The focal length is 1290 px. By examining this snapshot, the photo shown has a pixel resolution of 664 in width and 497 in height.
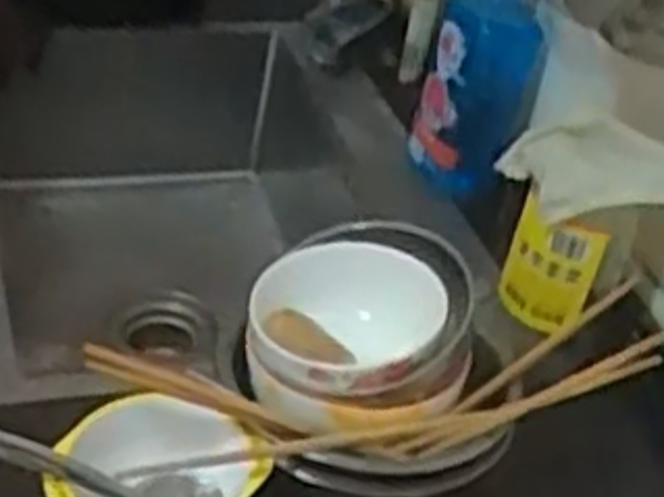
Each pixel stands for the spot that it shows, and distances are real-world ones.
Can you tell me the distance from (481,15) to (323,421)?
18.06 inches

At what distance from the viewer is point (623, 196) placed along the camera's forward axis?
3.096ft

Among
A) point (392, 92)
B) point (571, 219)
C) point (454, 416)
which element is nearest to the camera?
point (454, 416)

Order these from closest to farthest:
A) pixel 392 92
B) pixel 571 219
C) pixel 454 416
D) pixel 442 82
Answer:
pixel 454 416 → pixel 571 219 → pixel 442 82 → pixel 392 92

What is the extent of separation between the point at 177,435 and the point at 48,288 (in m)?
0.63

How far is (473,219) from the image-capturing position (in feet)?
4.01

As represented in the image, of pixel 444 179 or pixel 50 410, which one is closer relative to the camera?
pixel 50 410

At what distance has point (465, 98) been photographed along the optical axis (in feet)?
3.93

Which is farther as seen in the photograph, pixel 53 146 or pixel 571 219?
pixel 53 146

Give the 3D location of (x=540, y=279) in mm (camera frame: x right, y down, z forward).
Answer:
(155, 23, 964)

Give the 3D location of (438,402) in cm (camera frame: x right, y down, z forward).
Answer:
(7.0, 10.1, 85.6)

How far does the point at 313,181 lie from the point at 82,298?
28.7 centimetres

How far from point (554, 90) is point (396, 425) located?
381 millimetres

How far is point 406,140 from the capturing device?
4.160 feet

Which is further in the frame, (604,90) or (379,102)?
(379,102)

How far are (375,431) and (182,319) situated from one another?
52.3cm

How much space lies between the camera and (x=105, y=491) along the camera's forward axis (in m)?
0.81

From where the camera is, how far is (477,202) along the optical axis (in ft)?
3.99

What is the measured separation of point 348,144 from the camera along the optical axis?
1356 millimetres

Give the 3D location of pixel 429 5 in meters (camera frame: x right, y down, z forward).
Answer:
(0.103, -0.255, 1.337)

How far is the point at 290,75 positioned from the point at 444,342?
2.077 feet

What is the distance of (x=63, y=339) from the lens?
143.2 centimetres

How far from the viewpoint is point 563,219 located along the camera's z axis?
0.95 meters
